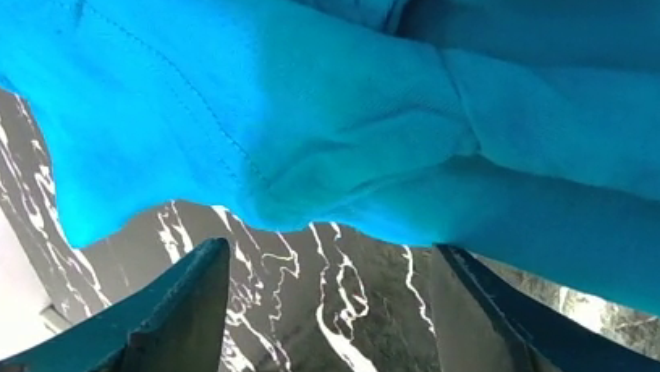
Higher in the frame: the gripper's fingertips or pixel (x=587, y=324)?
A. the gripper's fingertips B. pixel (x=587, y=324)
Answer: A
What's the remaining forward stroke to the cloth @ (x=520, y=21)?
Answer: 9 mm.
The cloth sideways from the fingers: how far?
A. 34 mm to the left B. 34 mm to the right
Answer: B
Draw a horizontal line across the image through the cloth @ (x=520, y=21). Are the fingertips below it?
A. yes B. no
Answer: A
